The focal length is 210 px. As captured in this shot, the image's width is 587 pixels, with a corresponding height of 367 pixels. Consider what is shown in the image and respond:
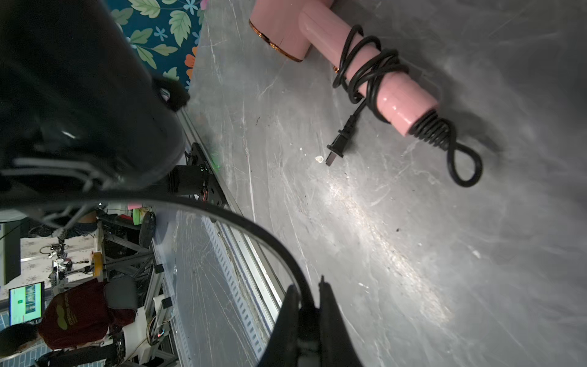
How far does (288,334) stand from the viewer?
0.07m

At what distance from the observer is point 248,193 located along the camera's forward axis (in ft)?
1.25

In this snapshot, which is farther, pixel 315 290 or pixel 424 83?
pixel 315 290

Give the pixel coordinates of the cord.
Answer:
(253, 229)

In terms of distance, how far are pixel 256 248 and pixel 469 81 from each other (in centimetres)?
35.1

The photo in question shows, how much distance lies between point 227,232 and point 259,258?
0.364 ft

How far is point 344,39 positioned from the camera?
0.19 m

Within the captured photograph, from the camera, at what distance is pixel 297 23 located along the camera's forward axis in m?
0.22

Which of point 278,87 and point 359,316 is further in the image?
point 278,87

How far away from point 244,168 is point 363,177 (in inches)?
9.38

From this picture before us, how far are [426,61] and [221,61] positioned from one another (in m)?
0.40

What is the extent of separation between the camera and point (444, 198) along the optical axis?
0.587ft

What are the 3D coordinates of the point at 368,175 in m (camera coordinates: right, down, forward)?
(0.072, -0.003, 0.224)

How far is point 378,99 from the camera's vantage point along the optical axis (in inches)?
7.01

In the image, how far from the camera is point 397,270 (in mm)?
206

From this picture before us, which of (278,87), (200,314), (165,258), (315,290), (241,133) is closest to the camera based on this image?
(315,290)

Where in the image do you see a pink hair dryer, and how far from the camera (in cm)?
[365,63], 17.9 cm

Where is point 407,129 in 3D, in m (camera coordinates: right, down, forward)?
(0.086, -0.037, 0.169)

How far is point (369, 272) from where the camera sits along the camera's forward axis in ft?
0.74
